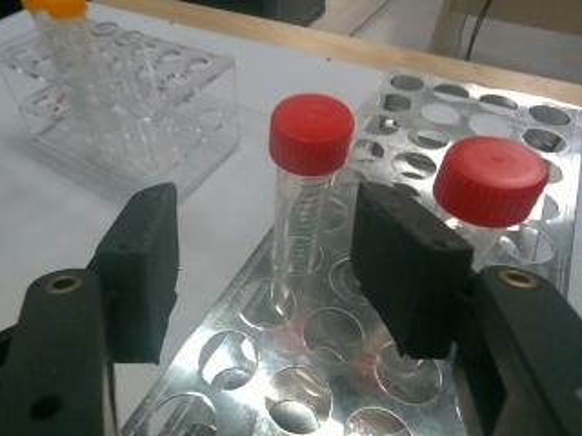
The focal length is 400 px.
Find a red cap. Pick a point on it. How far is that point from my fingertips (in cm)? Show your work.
Where the fingertips would meet: pixel (269, 240), depth ≈ 11.2 cm
Red cap: pixel (311, 120), depth ≈ 9.8 cm
Forward = object depth - fingertip depth = 9.8 - 11.2 = -1.4 cm
Right of the fingertips ≈ 0.9 cm
Down from the fingertips ≈ -3.1 cm
Total distance = √(forward² + right² + down²) = √((-1.4)² + 0.9² + (-3.1)²) = 3.5 cm
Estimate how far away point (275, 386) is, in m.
0.116
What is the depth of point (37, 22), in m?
0.227
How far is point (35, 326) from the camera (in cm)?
6.3
